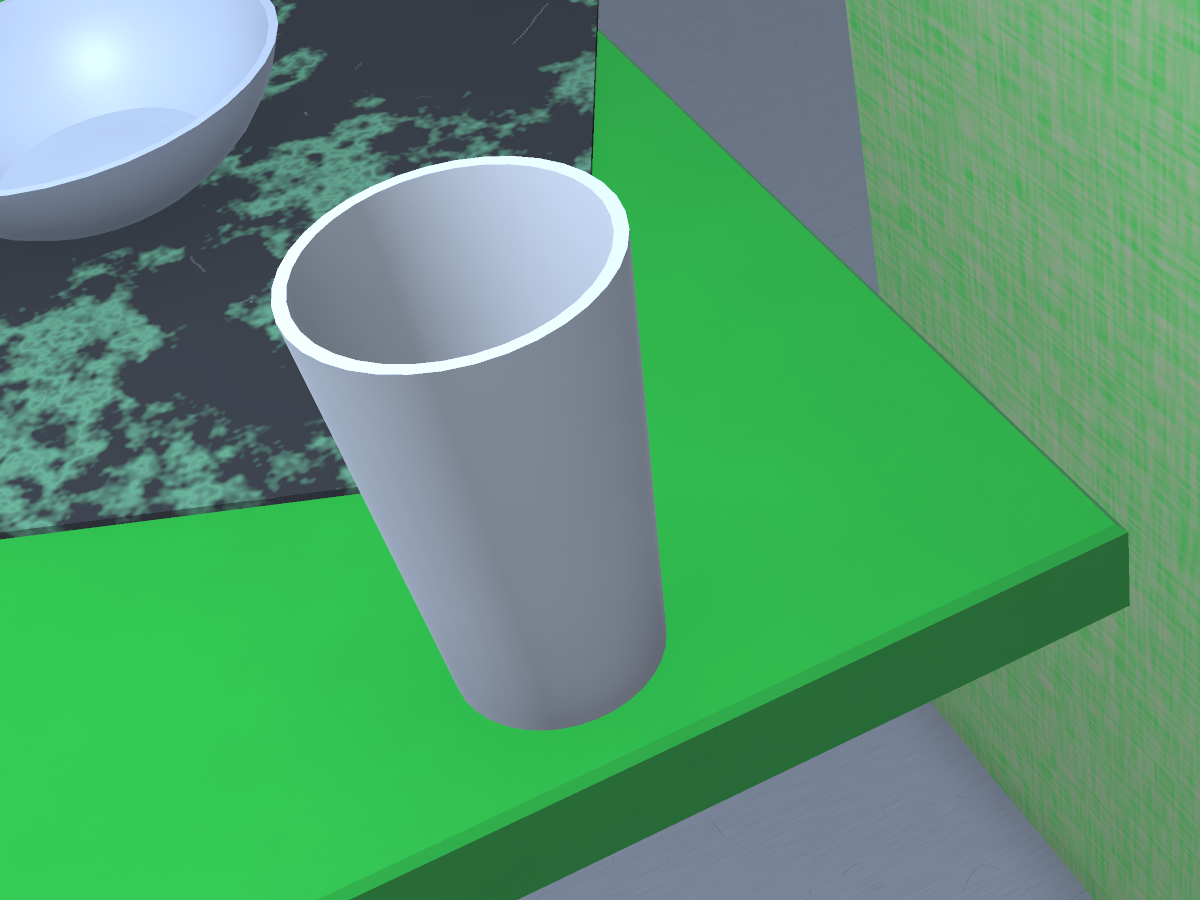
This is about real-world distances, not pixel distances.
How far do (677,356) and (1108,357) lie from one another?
21.64 inches

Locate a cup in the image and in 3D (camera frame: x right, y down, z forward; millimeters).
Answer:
(499, 432), at (-19, -3, 370)

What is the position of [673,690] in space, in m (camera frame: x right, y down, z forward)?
(0.016, 0.052, 0.437)

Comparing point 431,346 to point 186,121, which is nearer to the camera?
point 431,346

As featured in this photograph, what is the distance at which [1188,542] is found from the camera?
102.1cm

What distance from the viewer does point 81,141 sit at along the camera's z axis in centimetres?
66.1

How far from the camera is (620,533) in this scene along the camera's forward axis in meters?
0.405

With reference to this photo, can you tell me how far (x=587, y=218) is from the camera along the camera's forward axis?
40.0 cm

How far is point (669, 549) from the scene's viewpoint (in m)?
0.471

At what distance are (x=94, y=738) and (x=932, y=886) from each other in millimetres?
1025

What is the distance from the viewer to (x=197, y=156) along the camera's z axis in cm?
59.1

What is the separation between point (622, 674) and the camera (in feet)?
1.412

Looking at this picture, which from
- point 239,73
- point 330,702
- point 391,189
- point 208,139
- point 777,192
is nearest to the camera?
point 391,189

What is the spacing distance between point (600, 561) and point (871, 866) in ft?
3.494

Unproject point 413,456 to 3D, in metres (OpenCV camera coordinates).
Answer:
(-0.035, 0.001, 0.375)

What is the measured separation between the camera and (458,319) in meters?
0.428

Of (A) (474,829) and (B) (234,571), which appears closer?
(A) (474,829)

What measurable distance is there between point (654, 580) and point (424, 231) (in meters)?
0.089
